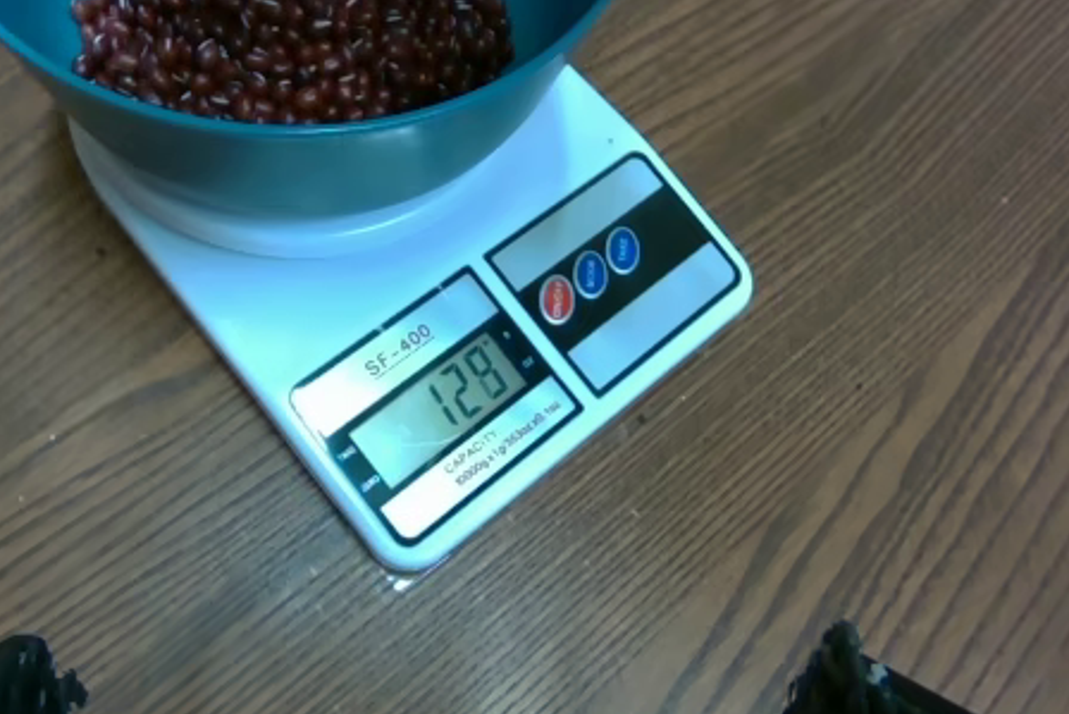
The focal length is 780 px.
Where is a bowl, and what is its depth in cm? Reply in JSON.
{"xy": [261, 170], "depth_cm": 16.9}
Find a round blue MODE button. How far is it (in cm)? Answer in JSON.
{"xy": [621, 239], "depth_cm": 24.6}
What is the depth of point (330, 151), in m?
0.159
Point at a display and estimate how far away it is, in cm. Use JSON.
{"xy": [464, 390], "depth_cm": 22.6}
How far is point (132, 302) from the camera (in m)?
0.245
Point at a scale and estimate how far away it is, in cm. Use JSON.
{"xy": [442, 330], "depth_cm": 22.9}
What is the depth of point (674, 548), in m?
0.235
